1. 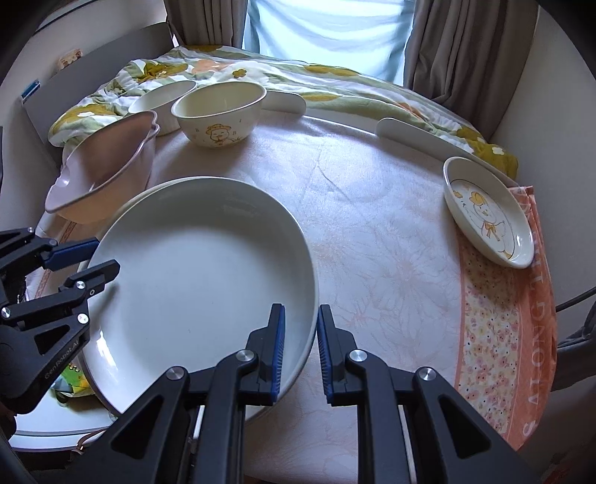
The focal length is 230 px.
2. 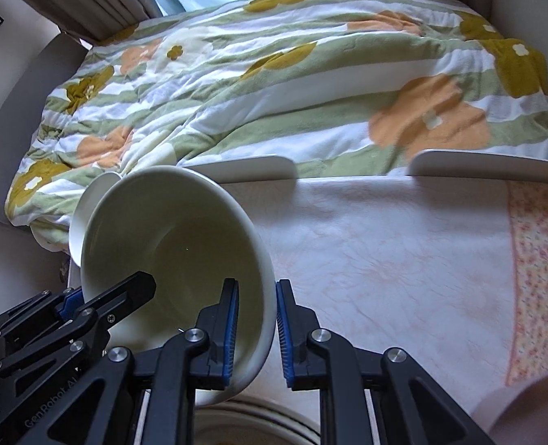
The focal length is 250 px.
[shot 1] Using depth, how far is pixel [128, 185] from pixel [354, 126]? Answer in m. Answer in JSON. {"value_m": 0.559}
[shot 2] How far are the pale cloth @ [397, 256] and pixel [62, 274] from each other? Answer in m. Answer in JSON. {"value_m": 1.263}
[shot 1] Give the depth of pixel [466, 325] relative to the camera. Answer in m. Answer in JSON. {"value_m": 0.157}
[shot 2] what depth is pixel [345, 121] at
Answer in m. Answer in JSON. {"value_m": 0.433}
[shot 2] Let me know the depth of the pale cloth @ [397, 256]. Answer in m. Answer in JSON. {"value_m": 0.177}
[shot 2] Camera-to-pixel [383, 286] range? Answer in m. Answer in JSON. {"value_m": 0.173}
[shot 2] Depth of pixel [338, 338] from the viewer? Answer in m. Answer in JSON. {"value_m": 0.072}
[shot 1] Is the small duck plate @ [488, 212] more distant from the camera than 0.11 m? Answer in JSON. {"value": true}
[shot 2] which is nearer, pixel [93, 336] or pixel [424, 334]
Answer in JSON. {"value": "pixel [93, 336]"}
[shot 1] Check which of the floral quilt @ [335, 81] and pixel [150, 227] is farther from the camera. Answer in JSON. {"value": "floral quilt @ [335, 81]"}
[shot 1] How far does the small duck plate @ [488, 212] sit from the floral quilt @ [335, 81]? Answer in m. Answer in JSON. {"value_m": 0.830}
